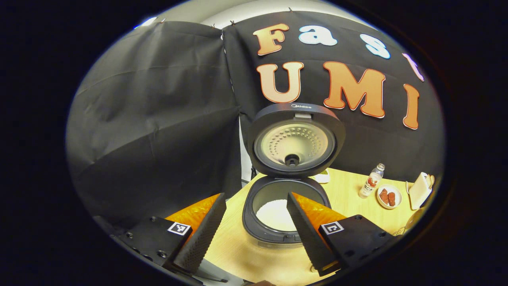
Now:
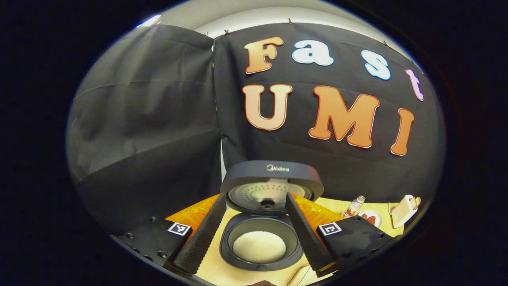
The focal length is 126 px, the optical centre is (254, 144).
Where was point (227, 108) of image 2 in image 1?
[243, 87]
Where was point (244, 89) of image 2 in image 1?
[258, 68]
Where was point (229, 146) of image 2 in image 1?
[247, 123]
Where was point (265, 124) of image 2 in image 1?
[281, 98]
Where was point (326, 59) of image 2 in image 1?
[330, 40]
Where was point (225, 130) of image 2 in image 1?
[243, 108]
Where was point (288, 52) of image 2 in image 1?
[295, 36]
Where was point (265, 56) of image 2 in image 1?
[274, 40]
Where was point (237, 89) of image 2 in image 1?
[251, 70]
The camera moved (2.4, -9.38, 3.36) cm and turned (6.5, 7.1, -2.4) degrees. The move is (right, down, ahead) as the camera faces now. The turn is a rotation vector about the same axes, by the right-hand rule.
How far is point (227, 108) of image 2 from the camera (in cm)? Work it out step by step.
In image 1: (243, 87)
Lens distortion: too large to triangulate
Depth: about 89.2 cm
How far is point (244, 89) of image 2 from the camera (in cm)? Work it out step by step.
In image 1: (258, 68)
Lens distortion: too large to triangulate
Depth: about 76.8 cm
